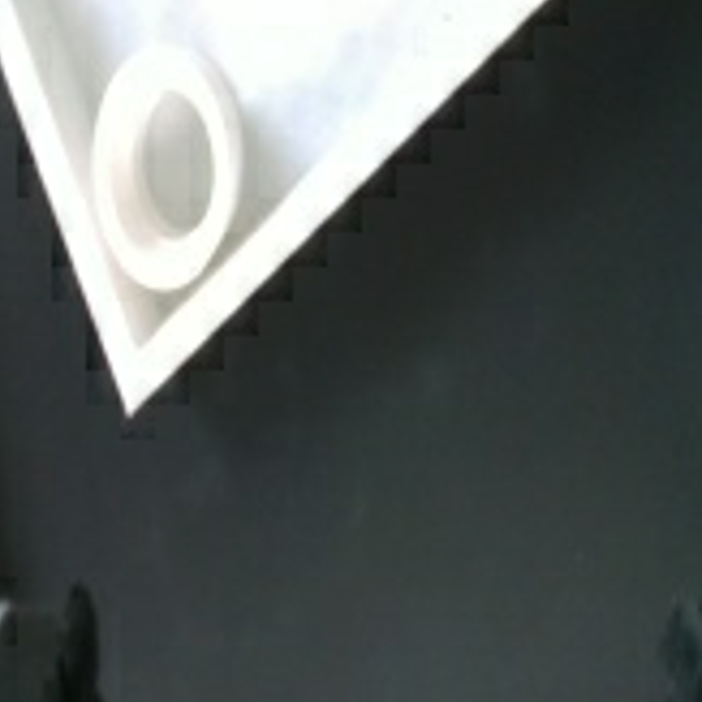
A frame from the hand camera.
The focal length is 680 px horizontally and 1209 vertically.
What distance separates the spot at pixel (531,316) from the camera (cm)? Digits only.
19.9
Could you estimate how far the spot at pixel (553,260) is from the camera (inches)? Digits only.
7.8
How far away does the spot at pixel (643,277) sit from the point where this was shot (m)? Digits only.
0.199
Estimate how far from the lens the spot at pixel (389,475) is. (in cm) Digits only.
20.4
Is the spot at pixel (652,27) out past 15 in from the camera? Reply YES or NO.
NO
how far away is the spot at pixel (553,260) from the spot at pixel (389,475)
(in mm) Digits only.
59
